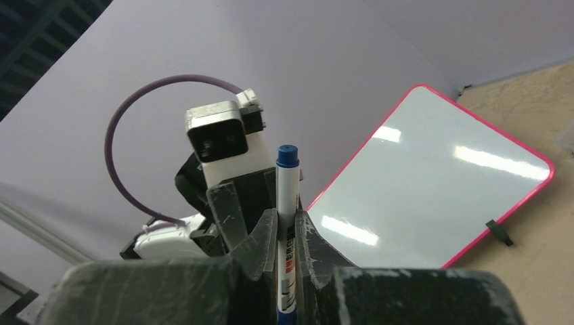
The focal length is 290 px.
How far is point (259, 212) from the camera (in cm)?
23.2
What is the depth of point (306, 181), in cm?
85.5
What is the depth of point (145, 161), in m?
0.788
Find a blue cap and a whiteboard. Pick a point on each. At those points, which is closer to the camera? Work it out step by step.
Blue cap: at (288, 162), depth ~ 12.3 cm
Whiteboard: at (439, 176), depth ~ 51.0 cm
Compare the depths: 12.3 < 51.0
Answer: blue cap
